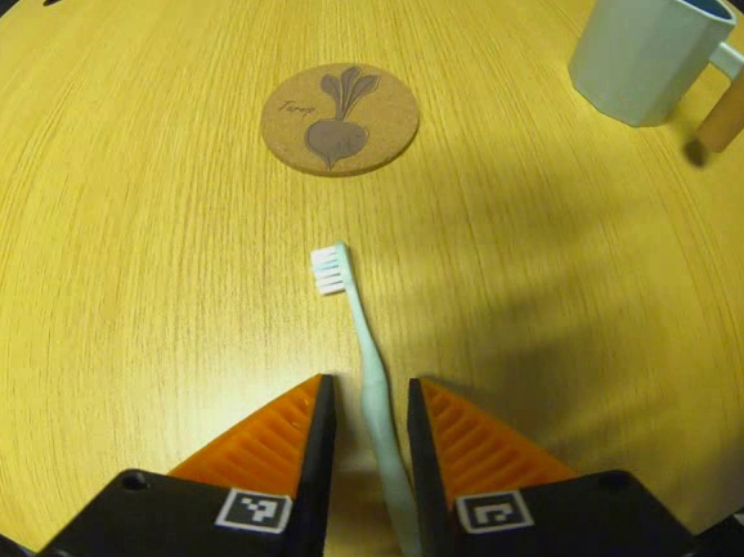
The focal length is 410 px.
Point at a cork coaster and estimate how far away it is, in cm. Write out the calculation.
Position in the image: (340, 112)
Opposite edges: (261, 120), (417, 120)
Apparent span = 417 - 261 = 156 px
Actual span ~ 8.3 cm
Depth = focal length * actual span / apparent span = 410 * 8.3 / 156 = 21.8 cm
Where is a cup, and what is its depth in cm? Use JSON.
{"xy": [660, 25], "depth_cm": 14.1}
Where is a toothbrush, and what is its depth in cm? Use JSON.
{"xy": [328, 260], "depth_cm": 16.6}
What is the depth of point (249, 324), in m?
0.16
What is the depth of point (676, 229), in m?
0.18
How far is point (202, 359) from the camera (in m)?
0.15
